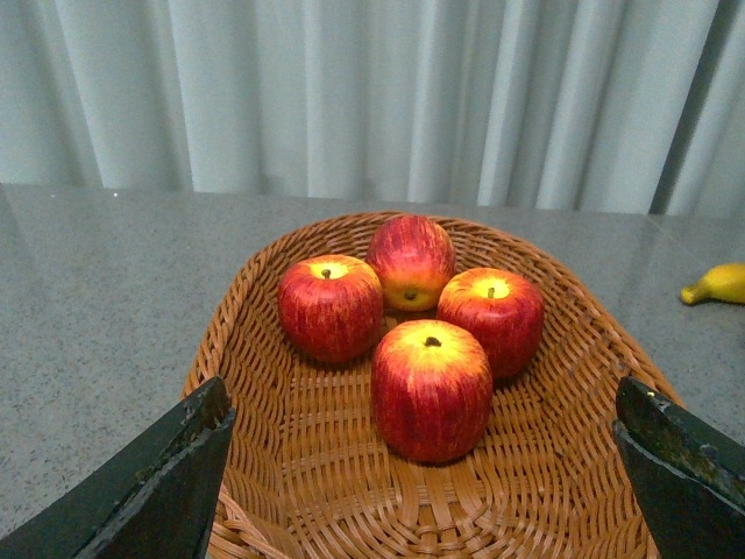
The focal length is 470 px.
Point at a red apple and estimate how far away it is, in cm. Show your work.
Position in the image: (497, 305)
Edge pixels: (460, 274), (534, 353)
Apparent span = sqrt((534 - 460)**2 + (353 - 274)**2) = 108 px
True span ~ 6.8 cm
Distance = focal length * true span / apparent span = 470 * 6.8 / 108 = 29.6 cm
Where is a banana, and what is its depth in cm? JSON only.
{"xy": [723, 284], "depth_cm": 42.5}
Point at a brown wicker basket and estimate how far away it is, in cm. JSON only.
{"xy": [314, 486], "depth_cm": 23.8}
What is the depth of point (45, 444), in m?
0.27
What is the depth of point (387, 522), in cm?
22.3
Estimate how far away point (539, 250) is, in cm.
36.6
